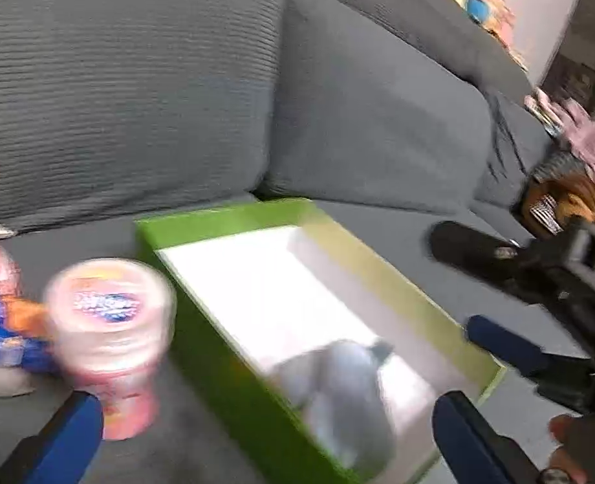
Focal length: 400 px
<question>Which sits in front relative to the camera, the point at [283, 448] or the point at [593, 172]?</question>
<answer>the point at [283, 448]</answer>
<question>Taking 50 cm as the threshold, is the point at [524, 121] beyond it from the camera?</question>
<answer>yes</answer>
<question>What's the length of the vector from the point at [524, 121] to the point at [390, 442]?</question>
<answer>~123.7 cm</answer>
<question>If you measured straight from the point at [443, 413] to the point at [283, 448] with a ruler, what would you get?</question>
<answer>~13.7 cm</answer>
